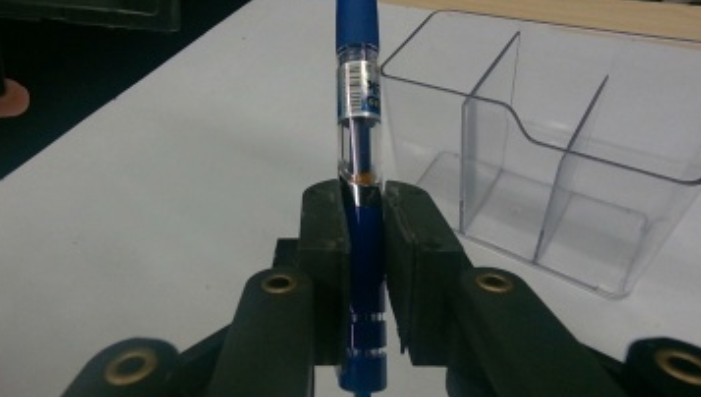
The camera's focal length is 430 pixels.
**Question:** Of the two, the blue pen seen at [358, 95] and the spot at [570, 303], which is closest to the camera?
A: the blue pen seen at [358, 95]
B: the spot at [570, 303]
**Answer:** A

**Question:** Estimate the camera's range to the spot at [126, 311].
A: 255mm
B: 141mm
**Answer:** A

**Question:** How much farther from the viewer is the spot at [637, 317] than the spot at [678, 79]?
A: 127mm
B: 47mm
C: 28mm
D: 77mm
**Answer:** C

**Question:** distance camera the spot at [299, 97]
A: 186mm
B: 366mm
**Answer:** B

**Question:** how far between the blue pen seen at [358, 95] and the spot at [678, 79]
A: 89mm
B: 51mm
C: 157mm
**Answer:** C

